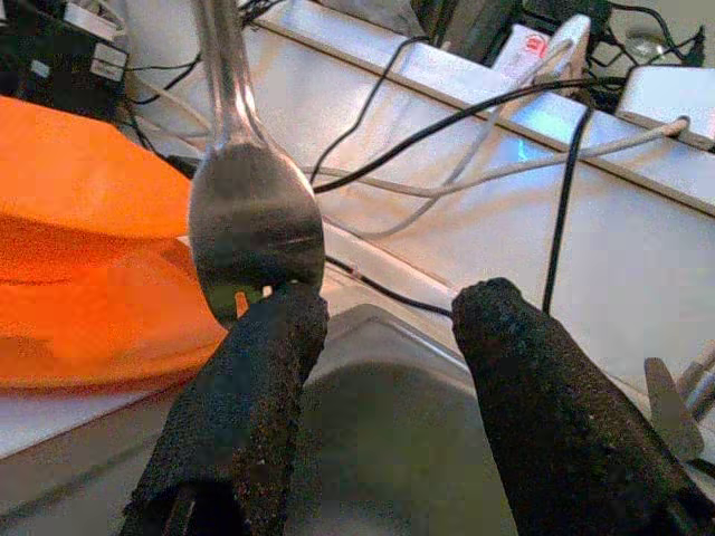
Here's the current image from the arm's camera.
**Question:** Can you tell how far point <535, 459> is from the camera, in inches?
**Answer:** 2.7

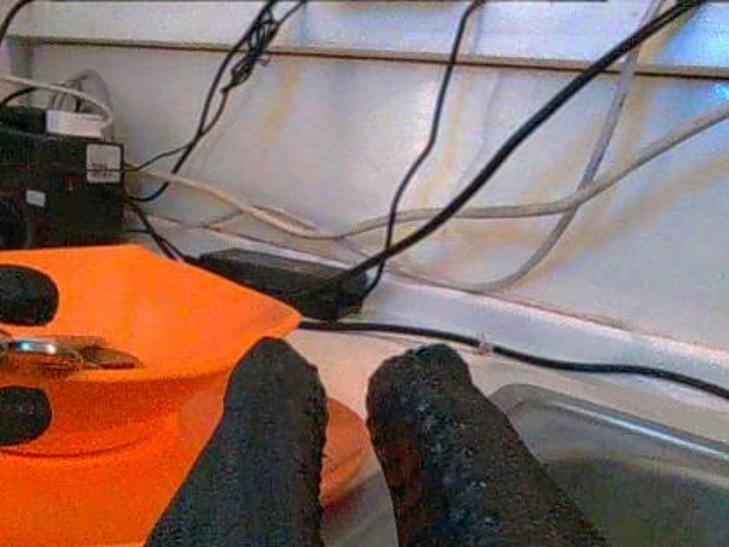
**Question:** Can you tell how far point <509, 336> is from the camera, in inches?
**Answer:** 19.9

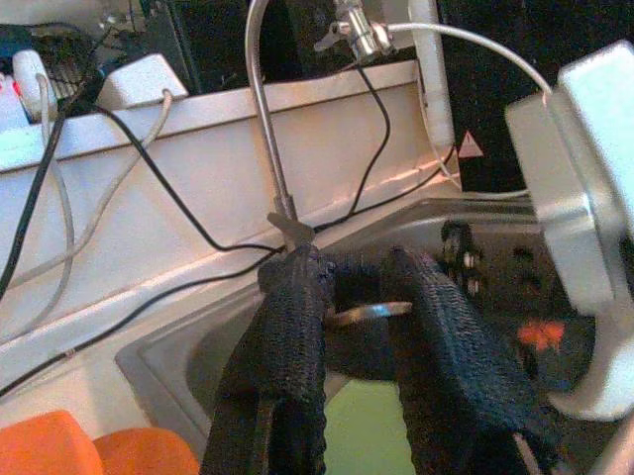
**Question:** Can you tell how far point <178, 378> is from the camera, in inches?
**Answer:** 14.0

